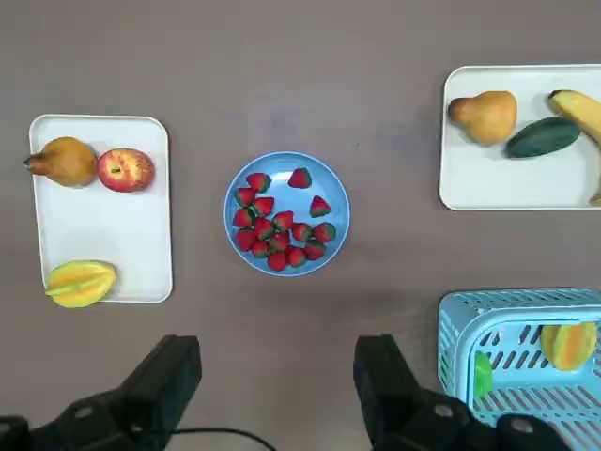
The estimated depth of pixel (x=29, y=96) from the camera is 56.9 centimetres.
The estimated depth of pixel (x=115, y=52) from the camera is 55.6 centimetres.
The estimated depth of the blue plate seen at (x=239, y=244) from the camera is 57.9 centimetres.
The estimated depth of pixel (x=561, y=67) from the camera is 54.6 centimetres.
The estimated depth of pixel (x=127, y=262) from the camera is 61.3 centimetres.
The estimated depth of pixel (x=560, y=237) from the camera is 59.5 centimetres.
